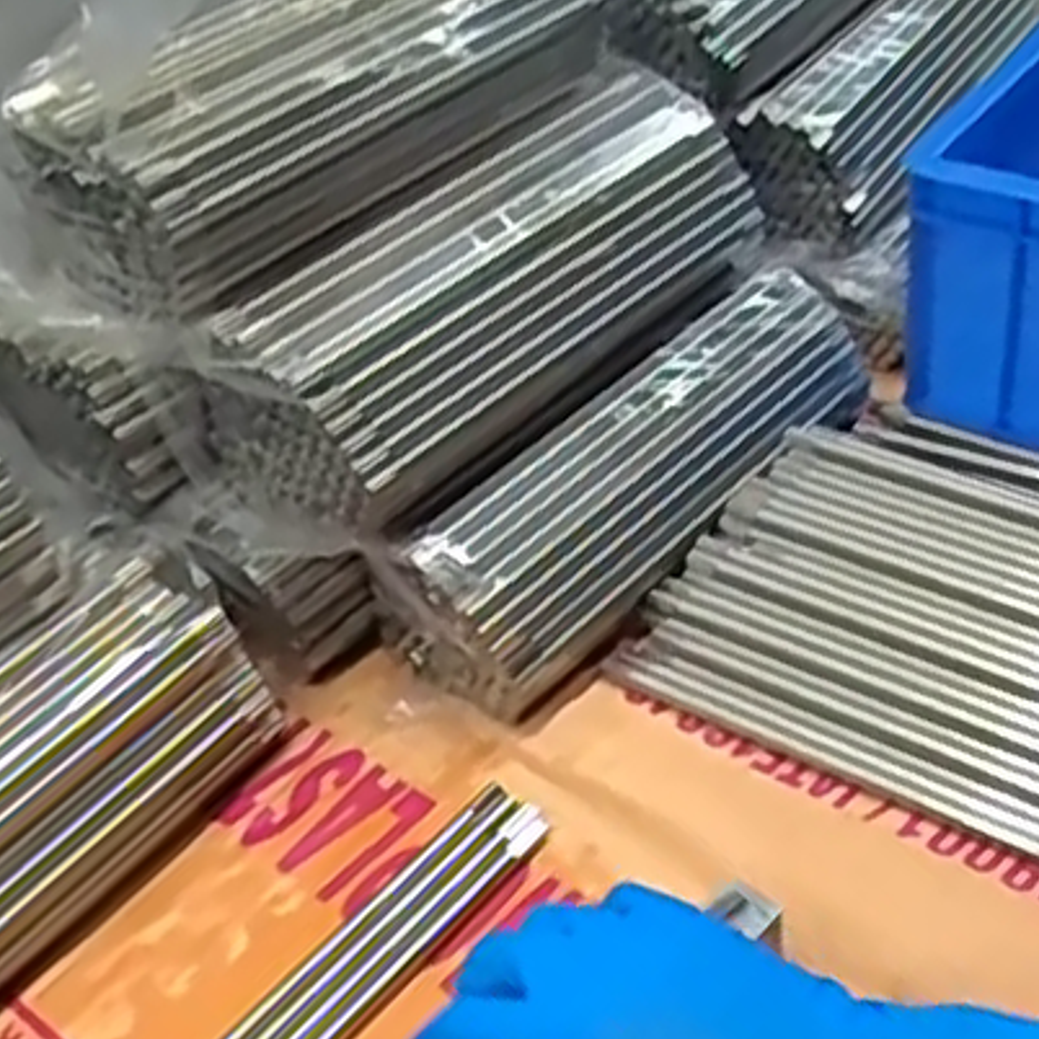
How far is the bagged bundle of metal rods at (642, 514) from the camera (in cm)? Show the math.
Edges: (419, 670), (826, 301)
True span: about 22.5 cm
Apparent span = sqrt((826 - 419)^2 + (670 - 301)^2) = 549 px
Focal length: about 1490 px
Distance from the camera = focal length * true span / apparent span = 1490 * 22.5 / 549 = 61.1 cm
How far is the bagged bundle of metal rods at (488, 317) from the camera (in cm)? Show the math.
Edges: (311, 410), (706, 110)
True span: about 19.6 cm
Apparent span = sqrt((706 - 311)^2 + (410 - 110)^2) = 496 px
Distance from the camera = focal length * true span / apparent span = 1490 * 19.6 / 496 = 58.9 cm
